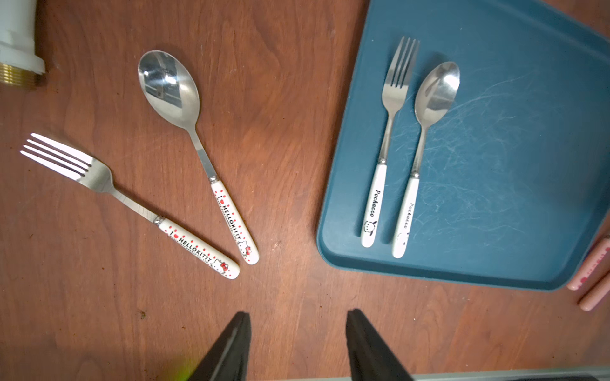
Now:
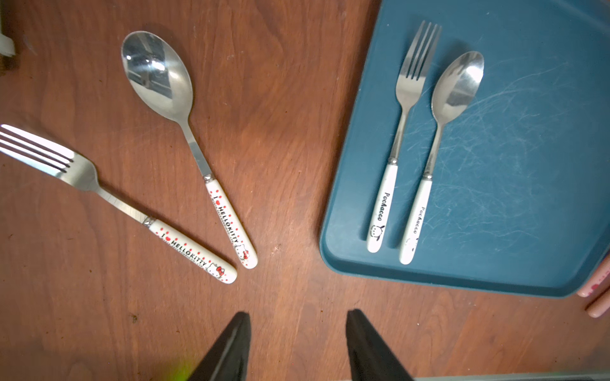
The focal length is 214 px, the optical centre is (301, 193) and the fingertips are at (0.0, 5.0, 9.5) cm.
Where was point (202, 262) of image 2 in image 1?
[208, 258]
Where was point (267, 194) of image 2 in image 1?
[267, 194]
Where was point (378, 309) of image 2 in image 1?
[375, 304]
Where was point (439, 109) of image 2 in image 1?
[422, 114]
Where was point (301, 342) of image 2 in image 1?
[301, 338]
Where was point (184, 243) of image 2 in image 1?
[191, 241]
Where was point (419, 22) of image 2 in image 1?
[400, 37]
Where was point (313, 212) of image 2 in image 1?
[310, 210]
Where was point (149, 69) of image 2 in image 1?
[162, 82]
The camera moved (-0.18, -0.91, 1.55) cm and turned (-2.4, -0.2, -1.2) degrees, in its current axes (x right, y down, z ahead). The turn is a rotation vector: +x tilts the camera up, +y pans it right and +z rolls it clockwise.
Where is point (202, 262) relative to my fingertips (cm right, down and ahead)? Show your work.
In image 1: (208, 258)
Lens distortion: small
With the camera's turn undone = (208, 258) rotated by (2.4, 0.2, 1.2) degrees = (209, 246)
Disparity in y = 246 − 262 = -16 px
Pixels from centre = 246 − 193 = 53 px
Depth = (focal length × move down − pixels from centre × move ahead) / disparity = (214 × (-0.91) − 53 × 1.55) / (-16) = (-194.74 − 82.15) / (-16) = -276.89 / (-16) = 17.3 cm
Right of the camera ≈ -8.0 cm
Down from the camera ≈ 5.3 cm
Offset = (right, down, depth) − fingertips = (-8.0, 5.3, 17.3) − (0.0, 5.0, 9.5) = (-8.0, 0.3, 7.8) cm
Between the fingers? no
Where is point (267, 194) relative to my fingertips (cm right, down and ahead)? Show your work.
In image 1: (267, 194)
Lens distortion: small
With the camera's turn undone = (267, 194) rotated by (2.4, 0.2, 1.2) degrees = (268, 184)
Disparity in y = 184 − 194 = -10 px
Pixels from centre = 184 − 193 = -9 px
Depth = (focal length × move down − pixels from centre × move ahead) / disparity = (214 × (-0.91) − (-9) × 1.55) / (-10) = (-194.74 − (-13.95)) / (-10) = -180.79 / (-10) = 18.1 cm
Right of the camera = (x − centre x) × depth / focal length = (267 − 301) × 18.1 / 214 = -2.9 cm
Down from the camera = (y − centre y) × depth / focal length = (194 − 193) × 18.1 / 214 = 0.1 cm
Offset = (right, down, depth) − fingertips = (-2.9, 0.1, 18.1) − (0.0, 5.0, 9.5) = (-2.9, -4.9, 8.6) cm
Between the fingers? no
